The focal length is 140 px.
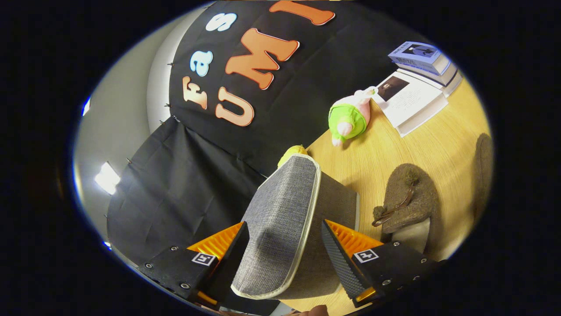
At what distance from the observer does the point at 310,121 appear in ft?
2.448

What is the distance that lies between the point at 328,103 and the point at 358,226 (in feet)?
2.058

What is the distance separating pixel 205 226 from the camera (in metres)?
0.846

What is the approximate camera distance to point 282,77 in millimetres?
580

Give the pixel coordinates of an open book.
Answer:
[412,105]

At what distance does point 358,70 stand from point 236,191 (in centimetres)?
118.7

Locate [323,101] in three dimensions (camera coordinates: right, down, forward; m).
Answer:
(0.189, -0.349, 0.626)

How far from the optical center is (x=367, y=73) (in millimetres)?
428

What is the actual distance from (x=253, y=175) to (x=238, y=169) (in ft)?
0.451

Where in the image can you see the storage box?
(289, 220)

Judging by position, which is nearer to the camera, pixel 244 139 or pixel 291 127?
pixel 291 127

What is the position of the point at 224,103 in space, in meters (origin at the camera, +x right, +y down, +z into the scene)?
(-0.392, -0.453, 0.806)

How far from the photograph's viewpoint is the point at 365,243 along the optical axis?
0.084 meters

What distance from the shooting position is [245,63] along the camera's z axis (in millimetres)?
547

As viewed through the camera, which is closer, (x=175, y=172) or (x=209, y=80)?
(x=209, y=80)

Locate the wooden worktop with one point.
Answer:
(438, 145)

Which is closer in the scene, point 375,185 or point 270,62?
point 375,185

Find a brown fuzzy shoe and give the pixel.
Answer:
[410,197]

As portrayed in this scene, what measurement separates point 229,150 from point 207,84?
68.3cm

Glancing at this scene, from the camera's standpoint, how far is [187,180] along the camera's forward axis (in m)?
0.951

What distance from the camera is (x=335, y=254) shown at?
0.287 feet
